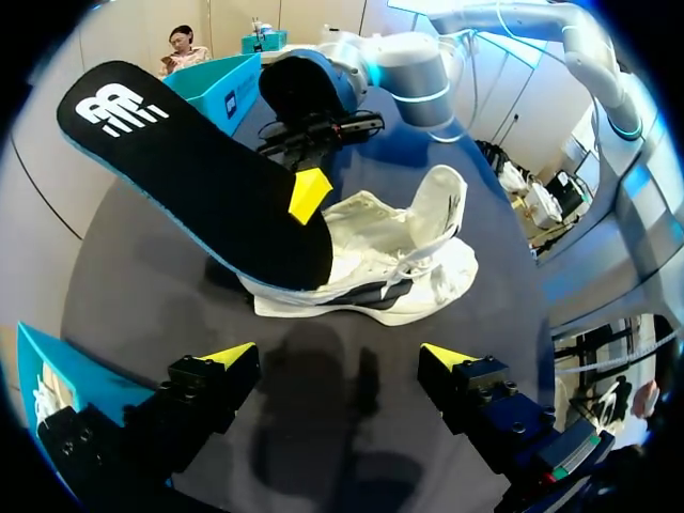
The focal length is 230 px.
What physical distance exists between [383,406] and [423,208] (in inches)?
8.46

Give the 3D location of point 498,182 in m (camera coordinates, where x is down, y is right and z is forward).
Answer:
(-0.203, 0.403, 0.445)

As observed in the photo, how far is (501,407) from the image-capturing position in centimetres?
4.6

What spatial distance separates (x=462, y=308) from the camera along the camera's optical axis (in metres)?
0.282

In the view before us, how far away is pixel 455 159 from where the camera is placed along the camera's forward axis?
450 millimetres

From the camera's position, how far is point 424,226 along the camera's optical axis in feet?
0.614

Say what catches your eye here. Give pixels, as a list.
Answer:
- shoe (401, 268)

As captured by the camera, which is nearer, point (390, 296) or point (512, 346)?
point (390, 296)

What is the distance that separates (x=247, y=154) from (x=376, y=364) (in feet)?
0.789

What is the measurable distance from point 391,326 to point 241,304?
184mm

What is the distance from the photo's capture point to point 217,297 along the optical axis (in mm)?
250

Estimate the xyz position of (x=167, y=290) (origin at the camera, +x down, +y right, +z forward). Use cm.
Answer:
(3.9, -23.5, 24.1)

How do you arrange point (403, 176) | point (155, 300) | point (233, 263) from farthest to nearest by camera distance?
point (403, 176), point (155, 300), point (233, 263)

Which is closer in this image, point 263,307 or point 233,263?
point 233,263

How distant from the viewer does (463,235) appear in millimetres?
342

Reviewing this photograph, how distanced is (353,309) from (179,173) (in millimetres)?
227

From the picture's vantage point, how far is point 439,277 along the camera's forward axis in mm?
221

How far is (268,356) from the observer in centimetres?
22.9
